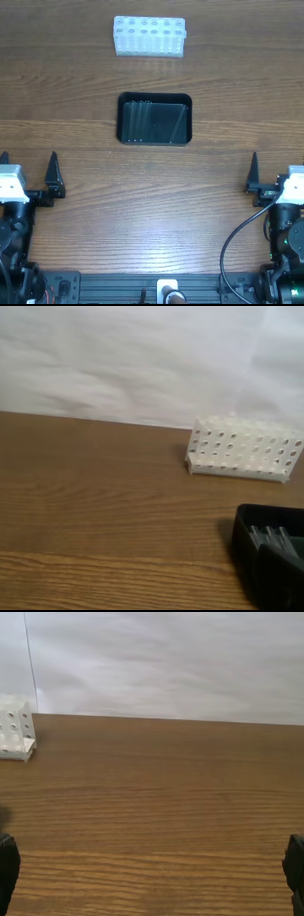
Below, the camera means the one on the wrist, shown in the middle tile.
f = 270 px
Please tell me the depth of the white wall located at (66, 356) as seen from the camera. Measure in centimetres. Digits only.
54.5
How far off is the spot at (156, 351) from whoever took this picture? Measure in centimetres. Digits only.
56.3
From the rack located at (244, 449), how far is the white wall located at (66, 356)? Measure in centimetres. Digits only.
38.8
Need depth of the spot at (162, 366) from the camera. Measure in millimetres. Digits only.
580
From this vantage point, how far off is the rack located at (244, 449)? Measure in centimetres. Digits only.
48.3
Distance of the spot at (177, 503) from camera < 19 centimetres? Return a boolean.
False
